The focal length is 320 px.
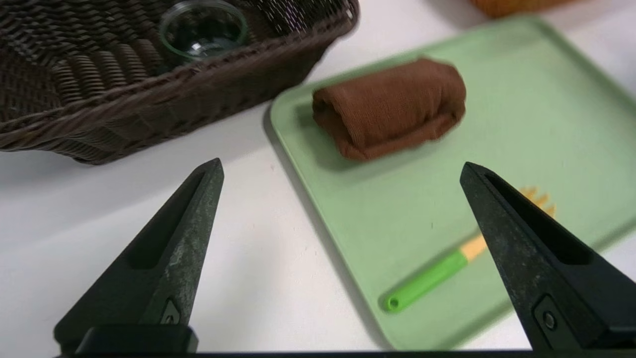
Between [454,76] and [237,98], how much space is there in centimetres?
19.4

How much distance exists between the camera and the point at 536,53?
1.260 feet

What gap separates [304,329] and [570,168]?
297 millimetres

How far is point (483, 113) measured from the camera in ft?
1.108

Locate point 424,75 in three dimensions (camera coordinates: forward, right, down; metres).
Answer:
(0.274, 0.092, -0.091)

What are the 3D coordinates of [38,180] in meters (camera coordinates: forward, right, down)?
(0.276, -0.244, 0.000)

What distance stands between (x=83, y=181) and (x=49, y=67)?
0.129 metres

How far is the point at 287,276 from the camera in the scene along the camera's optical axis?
254 millimetres

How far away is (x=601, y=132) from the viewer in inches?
13.21

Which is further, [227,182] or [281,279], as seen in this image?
[227,182]

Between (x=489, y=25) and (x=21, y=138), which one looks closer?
(x=21, y=138)

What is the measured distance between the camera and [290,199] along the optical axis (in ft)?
0.931

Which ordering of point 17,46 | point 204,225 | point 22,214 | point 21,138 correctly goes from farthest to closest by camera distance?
point 17,46, point 22,214, point 21,138, point 204,225

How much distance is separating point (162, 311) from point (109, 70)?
1.087 ft

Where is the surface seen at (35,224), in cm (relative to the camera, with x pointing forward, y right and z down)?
(25.9, -23.1, 3.6)

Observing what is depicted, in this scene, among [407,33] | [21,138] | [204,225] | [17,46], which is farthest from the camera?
[407,33]

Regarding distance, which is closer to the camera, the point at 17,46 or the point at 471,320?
the point at 471,320

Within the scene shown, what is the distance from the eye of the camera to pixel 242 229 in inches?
10.59

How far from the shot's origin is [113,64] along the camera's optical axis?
0.320 meters

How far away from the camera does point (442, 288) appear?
0.256m

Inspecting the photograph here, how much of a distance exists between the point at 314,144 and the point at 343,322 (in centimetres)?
15.7

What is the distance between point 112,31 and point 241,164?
0.651 feet

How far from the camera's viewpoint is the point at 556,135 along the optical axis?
0.331 m
